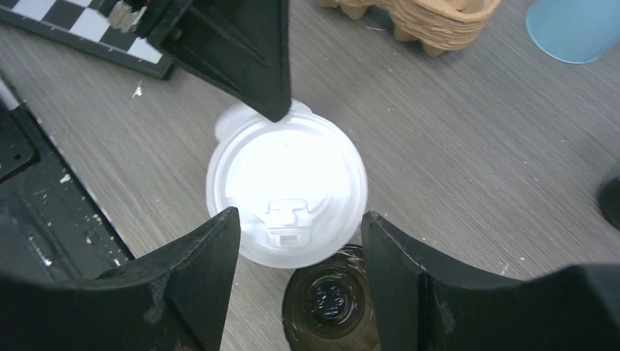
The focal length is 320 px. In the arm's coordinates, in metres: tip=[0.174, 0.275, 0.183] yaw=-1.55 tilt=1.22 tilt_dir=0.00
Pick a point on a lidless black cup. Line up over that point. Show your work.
Lidless black cup: at (333, 300)
Spot straight below the gripper: (297, 230)
Error right in the image: about 0.037 m
Error up in the image: about -0.041 m
Image right, in the arm's axes = (cos(yaw), sin(yaw)) = (cos(-1.55), sin(-1.55)) = (0.021, -1.000)
Image up, in the arm's axes = (-sin(yaw), cos(yaw)) = (1.000, 0.021)
Move = error right * image right + error up * image up = 0.037 * (0.021, -1.000) + (-0.041) * (1.000, 0.021) = (-0.040, -0.038) m
New position = tip + move = (0.174, 0.275) + (-0.040, -0.038) = (0.134, 0.237) m
Distance to move = sqrt((-0.040)^2 + (-0.038)^2) = 0.055 m
Lined up before the move (within 0.02 m)? 0.055 >= 0.02, so no
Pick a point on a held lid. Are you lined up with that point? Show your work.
Held lid: at (286, 186)
Spot straight below the gripper: (297, 230)
Error right in the image: about -0.006 m
Error up in the image: about 0.025 m
Image right, in the arm's axes = (cos(yaw), sin(yaw)) = (cos(-1.55), sin(-1.55)) = (0.021, -1.000)
Image up, in the arm's axes = (-sin(yaw), cos(yaw)) = (1.000, 0.021)
Move = error right * image right + error up * image up = -0.006 * (0.021, -1.000) + 0.025 * (1.000, 0.021) = (0.025, 0.007) m
New position = tip + move = (0.174, 0.275) + (0.025, 0.007) = (0.199, 0.282) m
Distance to move = sqrt(0.025^2 + 0.007^2) = 0.026 m
Lined up (within 0.02 m)? 0.026 >= 0.02, so no
